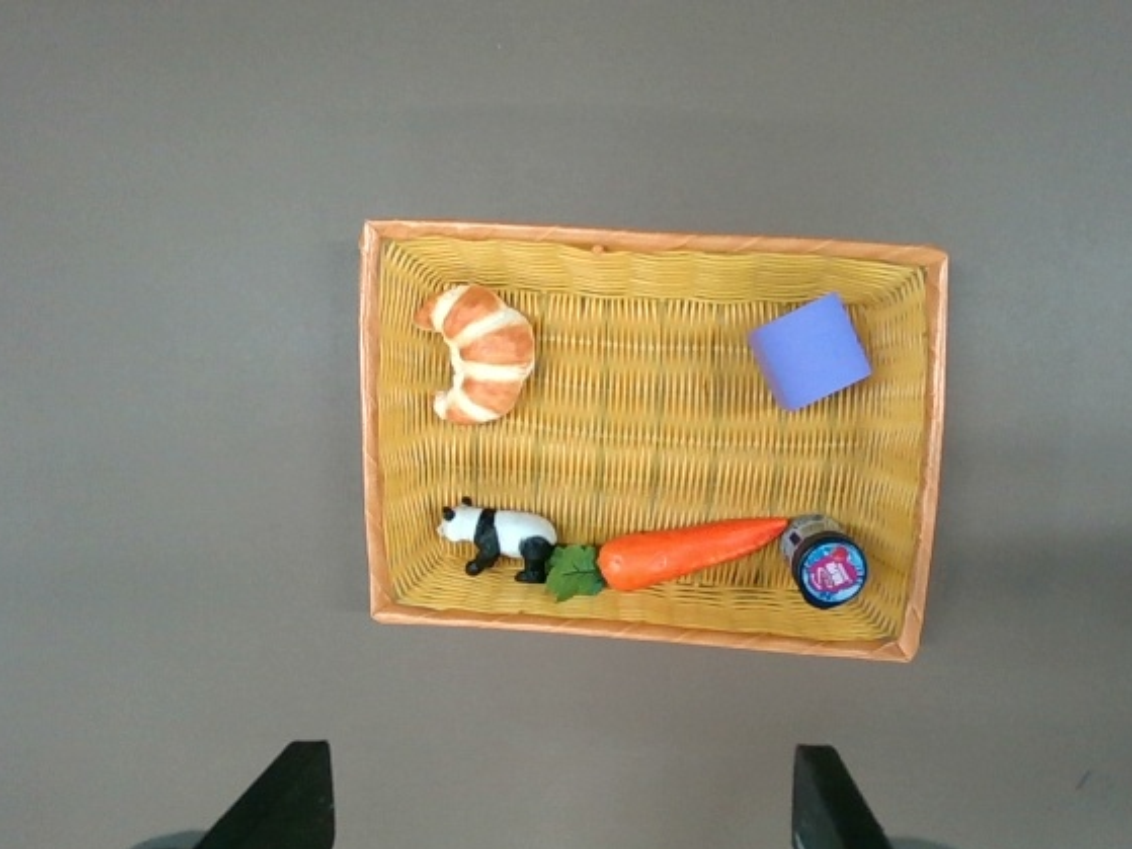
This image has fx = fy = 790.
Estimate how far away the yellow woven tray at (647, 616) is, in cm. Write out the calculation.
Physical size: about 39.8 cm
Edges: (364, 425), (940, 454)
Apparent size = sqrt((940 - 364)^2 + (454 - 425)^2) = 577 px
Depth = focal length * physical size / apparent size = 790 * 39.8 / 577 = 54.5 cm
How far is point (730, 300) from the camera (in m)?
0.577
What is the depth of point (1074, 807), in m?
0.622
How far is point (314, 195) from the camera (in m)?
0.592
